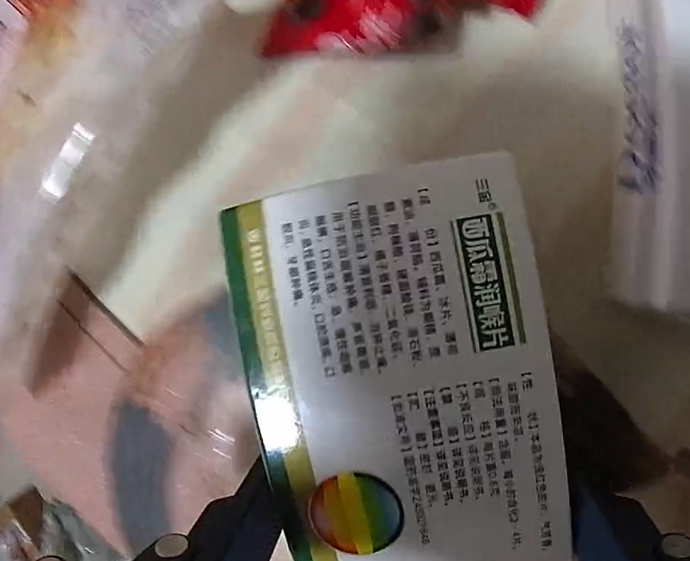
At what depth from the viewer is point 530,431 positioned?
8.7 cm

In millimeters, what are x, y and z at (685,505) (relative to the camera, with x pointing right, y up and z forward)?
(142, -94, 139)

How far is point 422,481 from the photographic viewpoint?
0.089 m

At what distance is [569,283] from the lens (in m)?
0.149

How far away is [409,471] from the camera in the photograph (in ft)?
0.295

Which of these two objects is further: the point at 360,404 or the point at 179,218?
the point at 179,218

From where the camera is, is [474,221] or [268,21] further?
[268,21]

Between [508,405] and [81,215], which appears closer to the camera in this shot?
[508,405]

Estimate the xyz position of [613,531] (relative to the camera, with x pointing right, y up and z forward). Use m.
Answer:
(0.051, -0.048, 0.069)

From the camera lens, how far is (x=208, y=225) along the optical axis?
170 millimetres

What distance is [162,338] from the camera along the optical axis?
17.3 centimetres

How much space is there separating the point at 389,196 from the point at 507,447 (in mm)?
58

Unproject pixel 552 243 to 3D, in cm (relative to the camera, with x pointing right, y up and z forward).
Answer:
(7.2, 1.4, 15.0)

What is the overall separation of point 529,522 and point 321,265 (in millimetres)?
72

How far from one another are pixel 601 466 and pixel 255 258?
0.479 ft

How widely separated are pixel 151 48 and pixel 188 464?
0.173m

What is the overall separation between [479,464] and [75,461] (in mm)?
189

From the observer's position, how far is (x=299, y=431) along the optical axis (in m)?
0.094

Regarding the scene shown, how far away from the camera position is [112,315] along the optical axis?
17.5 centimetres

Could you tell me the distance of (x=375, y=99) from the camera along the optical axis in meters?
0.160

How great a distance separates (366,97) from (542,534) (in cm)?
15.0
